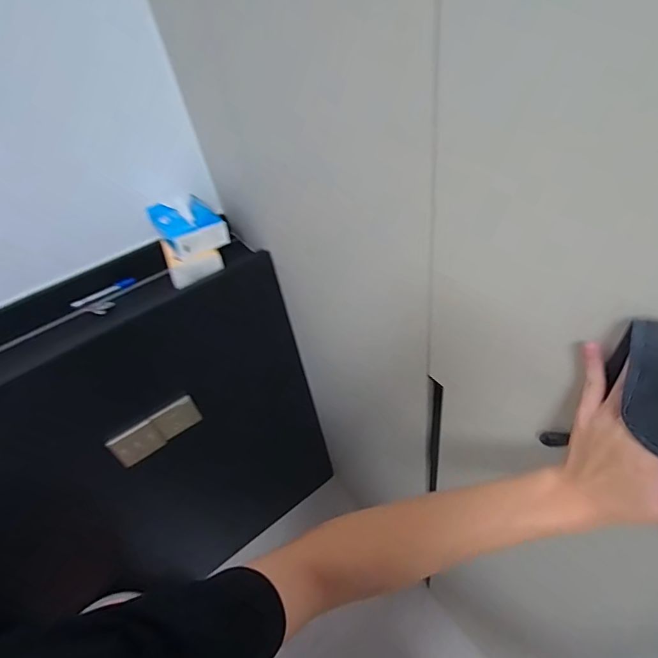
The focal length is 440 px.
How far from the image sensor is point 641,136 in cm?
71.9

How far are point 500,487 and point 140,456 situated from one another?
808mm

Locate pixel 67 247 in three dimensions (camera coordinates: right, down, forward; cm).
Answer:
(-49.9, -16.0, 90.5)

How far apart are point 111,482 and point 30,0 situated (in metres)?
0.803

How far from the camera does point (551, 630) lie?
1.079 m

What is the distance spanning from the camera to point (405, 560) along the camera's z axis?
376 millimetres

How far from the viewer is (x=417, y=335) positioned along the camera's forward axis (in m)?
0.926

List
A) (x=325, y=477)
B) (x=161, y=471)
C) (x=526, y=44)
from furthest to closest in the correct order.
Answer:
(x=325, y=477), (x=161, y=471), (x=526, y=44)

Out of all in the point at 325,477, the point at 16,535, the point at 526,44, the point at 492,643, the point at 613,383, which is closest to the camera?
the point at 613,383

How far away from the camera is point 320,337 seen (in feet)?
3.299

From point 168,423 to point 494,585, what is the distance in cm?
100.2

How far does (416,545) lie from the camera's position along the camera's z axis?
14.82 inches

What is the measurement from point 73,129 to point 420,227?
60.7 cm

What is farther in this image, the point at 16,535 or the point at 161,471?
the point at 161,471

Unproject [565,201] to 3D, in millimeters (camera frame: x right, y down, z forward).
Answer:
(457, -245, 797)

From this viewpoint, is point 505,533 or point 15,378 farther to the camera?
point 15,378

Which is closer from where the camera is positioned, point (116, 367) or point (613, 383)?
point (613, 383)

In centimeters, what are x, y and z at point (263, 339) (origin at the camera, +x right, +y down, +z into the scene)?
(-15.6, 2.3, 111.0)

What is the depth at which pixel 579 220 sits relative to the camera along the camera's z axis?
2.595ft

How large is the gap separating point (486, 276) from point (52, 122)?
2.515 ft

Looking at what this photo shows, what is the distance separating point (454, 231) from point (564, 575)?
0.936m

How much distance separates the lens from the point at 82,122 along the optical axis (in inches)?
28.38

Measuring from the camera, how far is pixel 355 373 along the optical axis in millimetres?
990
